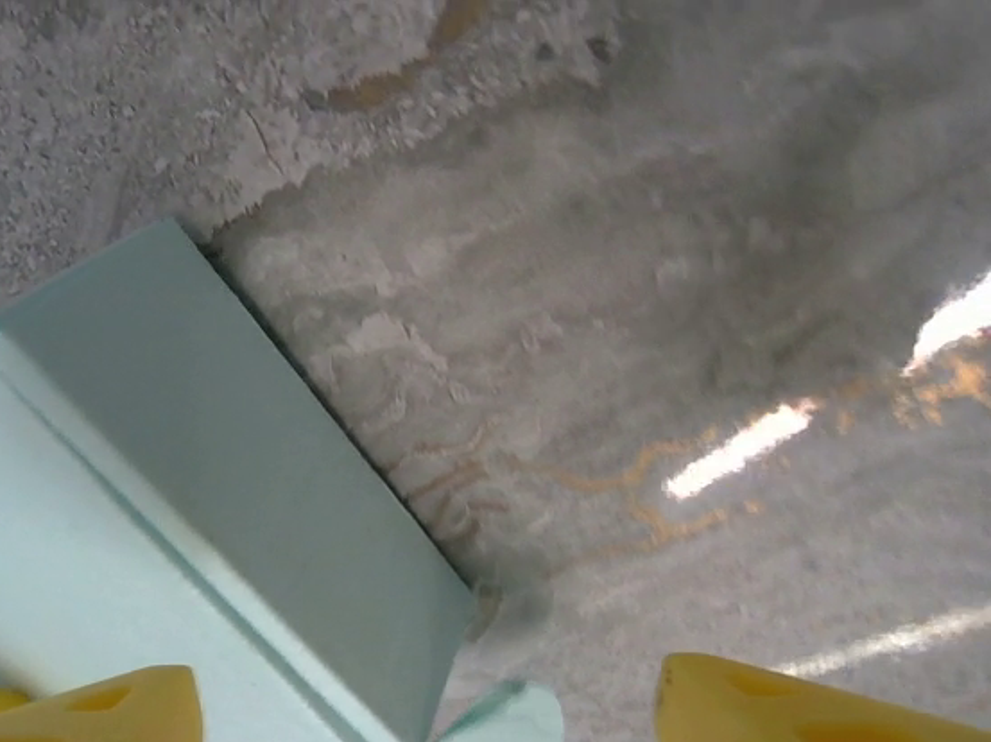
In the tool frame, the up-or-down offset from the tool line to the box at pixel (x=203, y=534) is 0.010 m up.
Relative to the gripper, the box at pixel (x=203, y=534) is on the left.
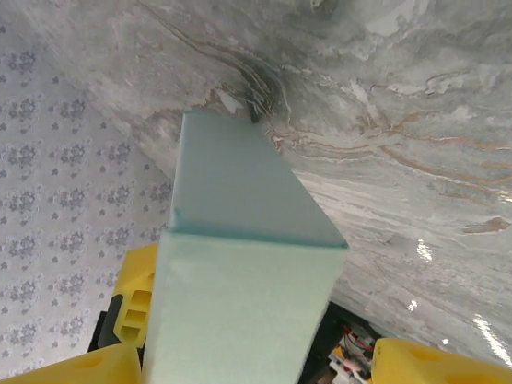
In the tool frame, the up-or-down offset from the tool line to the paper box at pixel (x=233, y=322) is 0.015 m up.
